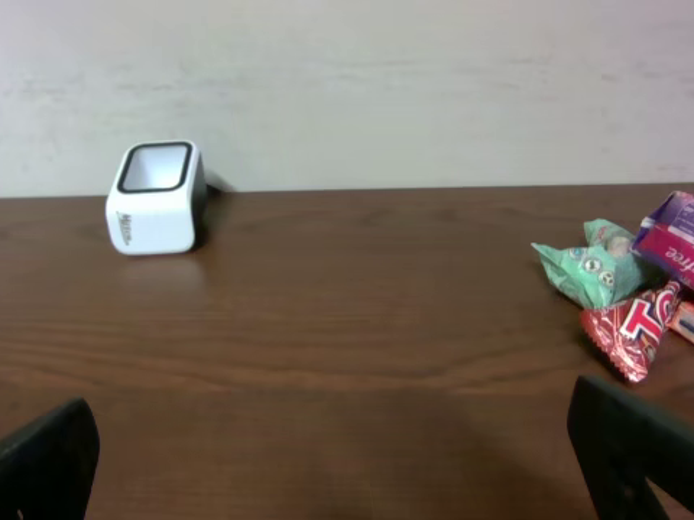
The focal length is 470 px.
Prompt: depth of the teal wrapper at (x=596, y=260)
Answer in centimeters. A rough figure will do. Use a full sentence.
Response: The estimated depth of the teal wrapper at (x=596, y=260) from the camera is 38 cm.

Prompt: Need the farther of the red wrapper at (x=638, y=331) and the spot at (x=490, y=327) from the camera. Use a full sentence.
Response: For the red wrapper at (x=638, y=331) versus the spot at (x=490, y=327), the deeper object is the spot at (x=490, y=327).

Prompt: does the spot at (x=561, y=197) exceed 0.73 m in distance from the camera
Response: no

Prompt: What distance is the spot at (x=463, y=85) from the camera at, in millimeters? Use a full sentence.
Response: Seen from the camera, the spot at (x=463, y=85) lies at a depth of 548 mm.

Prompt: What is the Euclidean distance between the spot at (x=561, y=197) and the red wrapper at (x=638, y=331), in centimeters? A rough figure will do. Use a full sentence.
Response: Between the spot at (x=561, y=197) and the red wrapper at (x=638, y=331), the distance is 30 cm.

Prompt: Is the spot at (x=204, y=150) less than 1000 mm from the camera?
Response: yes

